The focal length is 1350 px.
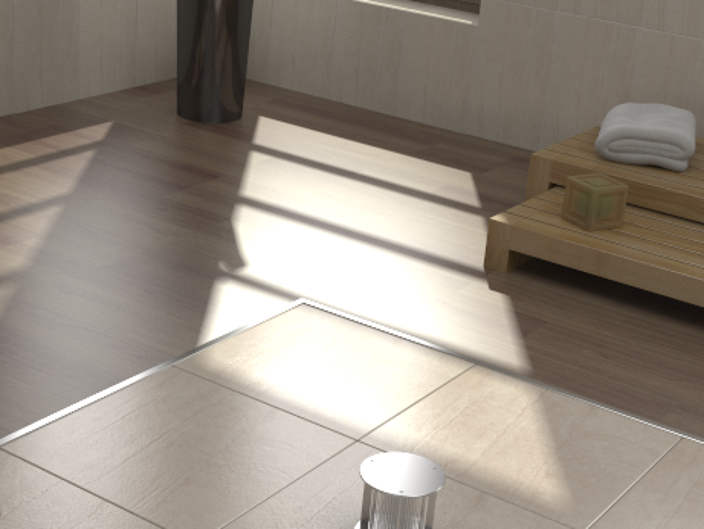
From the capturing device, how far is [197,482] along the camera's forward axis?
2519mm

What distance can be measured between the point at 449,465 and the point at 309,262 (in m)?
1.08

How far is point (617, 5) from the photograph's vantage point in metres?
4.50

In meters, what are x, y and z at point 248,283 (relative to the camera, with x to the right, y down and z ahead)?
(-0.26, 0.05, 3.44)

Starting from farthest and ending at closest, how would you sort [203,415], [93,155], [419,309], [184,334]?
[93,155] → [419,309] → [184,334] → [203,415]

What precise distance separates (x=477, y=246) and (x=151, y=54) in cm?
193

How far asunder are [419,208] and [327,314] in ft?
2.95

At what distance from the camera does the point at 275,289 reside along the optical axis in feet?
11.2

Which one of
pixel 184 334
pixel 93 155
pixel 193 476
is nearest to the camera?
pixel 193 476

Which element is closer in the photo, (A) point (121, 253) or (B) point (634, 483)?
(B) point (634, 483)

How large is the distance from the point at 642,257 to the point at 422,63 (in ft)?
5.72

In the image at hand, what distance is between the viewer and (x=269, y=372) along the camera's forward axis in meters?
2.98

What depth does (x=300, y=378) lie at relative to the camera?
296 centimetres

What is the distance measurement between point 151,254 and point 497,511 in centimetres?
141

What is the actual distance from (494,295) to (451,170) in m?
1.08

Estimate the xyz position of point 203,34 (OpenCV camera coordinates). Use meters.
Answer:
(-0.51, -0.80, 4.68)

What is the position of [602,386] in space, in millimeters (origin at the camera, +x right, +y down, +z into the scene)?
(564, 274, 3063)

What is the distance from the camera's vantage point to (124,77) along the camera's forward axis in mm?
5125

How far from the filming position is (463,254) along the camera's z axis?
378 centimetres

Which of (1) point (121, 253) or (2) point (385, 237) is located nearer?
(1) point (121, 253)

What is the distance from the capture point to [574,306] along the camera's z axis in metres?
3.49

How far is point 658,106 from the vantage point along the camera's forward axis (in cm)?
424

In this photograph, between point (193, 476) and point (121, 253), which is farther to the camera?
point (121, 253)
